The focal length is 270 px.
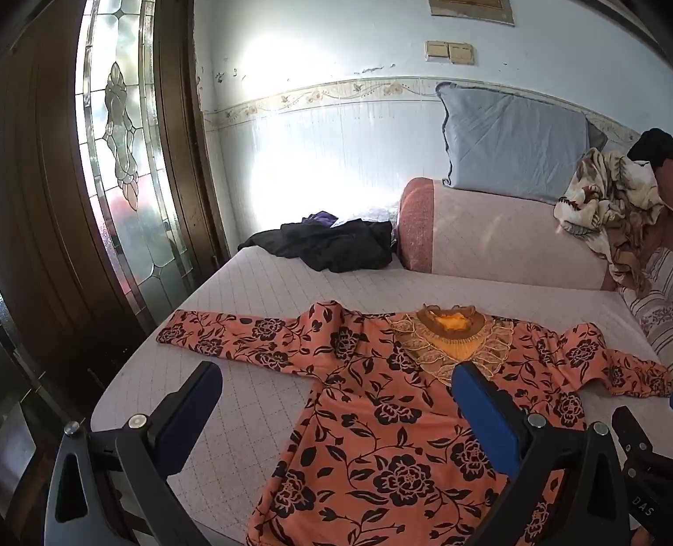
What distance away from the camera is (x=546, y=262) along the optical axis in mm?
611

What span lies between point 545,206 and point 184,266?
136.3 cm

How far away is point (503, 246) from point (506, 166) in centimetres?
27.0

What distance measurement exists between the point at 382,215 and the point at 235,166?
2.413ft

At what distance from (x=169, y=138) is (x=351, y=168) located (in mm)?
749

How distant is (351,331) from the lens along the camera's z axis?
49.7 centimetres

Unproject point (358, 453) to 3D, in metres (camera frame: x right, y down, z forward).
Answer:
(0.028, 0.232, 0.290)

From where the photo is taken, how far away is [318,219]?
100.4 cm

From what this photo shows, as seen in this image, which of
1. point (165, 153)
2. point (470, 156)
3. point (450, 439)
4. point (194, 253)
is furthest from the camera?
point (194, 253)

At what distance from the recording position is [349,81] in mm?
817

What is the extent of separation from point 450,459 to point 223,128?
4.482 feet

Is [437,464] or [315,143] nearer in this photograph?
[437,464]

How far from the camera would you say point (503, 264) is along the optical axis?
66.1 cm

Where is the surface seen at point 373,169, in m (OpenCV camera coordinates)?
(0.138, -0.390, 0.961)

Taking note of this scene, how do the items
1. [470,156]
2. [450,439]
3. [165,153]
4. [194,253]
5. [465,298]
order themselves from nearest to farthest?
[450,439]
[465,298]
[470,156]
[165,153]
[194,253]

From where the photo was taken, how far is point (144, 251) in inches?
32.09

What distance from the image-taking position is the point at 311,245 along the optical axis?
0.78 meters

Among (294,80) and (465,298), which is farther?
(294,80)

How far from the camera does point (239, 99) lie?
3.122 ft

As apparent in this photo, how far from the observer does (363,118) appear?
0.87m

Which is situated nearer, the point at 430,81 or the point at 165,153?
the point at 430,81

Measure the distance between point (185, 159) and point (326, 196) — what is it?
629 millimetres

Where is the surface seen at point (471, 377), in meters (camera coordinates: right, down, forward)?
(0.051, 0.039, 0.088)
